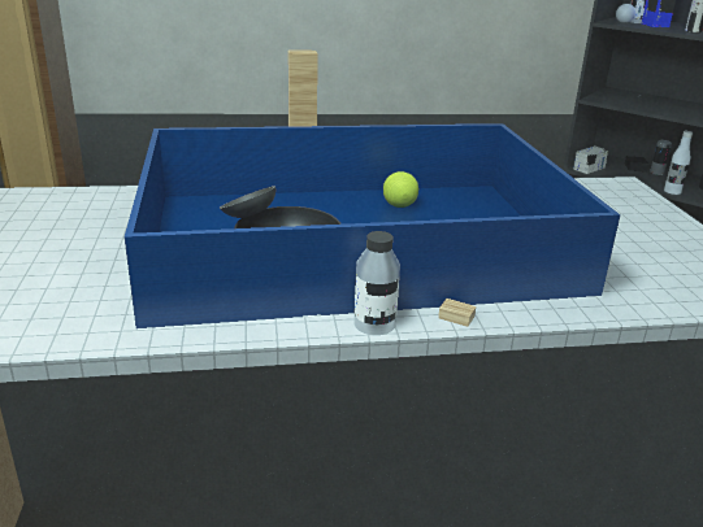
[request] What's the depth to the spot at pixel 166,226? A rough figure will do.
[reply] Maybe 1033 millimetres.
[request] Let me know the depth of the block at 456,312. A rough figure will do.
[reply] Approximately 822 millimetres.
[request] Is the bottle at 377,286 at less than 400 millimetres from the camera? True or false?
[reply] false
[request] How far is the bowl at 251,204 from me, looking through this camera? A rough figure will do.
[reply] 910 millimetres.
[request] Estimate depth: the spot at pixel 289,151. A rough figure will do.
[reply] Approximately 1132 millimetres.
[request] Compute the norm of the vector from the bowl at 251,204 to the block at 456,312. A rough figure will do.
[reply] Estimated: 313 millimetres.
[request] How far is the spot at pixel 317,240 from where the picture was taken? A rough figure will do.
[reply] That's 782 millimetres.
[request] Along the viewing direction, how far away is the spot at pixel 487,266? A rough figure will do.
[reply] It's roughly 842 millimetres from the lens.
